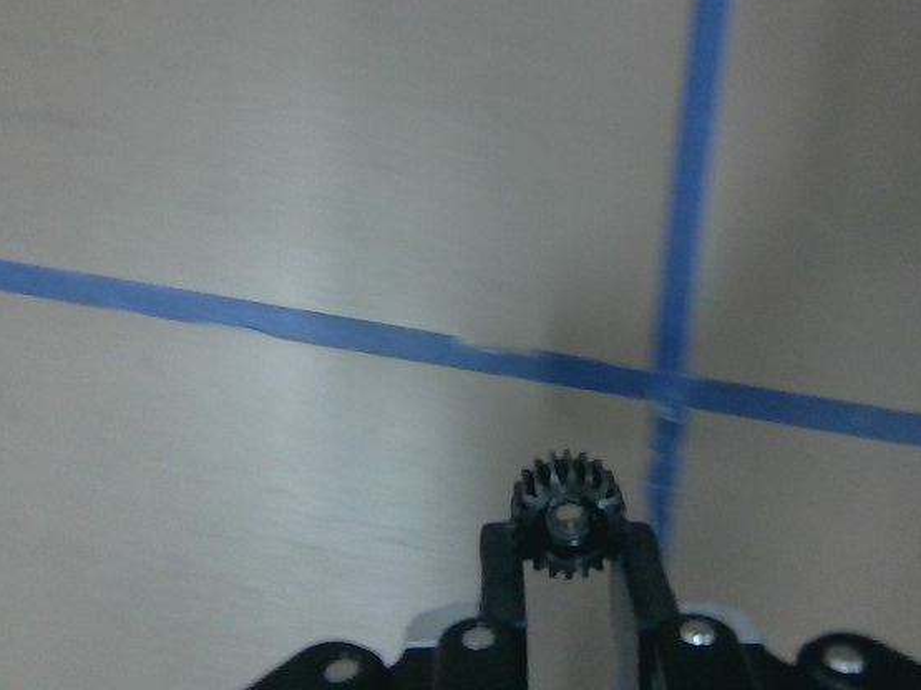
Question: Find the true width of the gear. Use centimeters. Leave out the unit.
Answer: 2.2

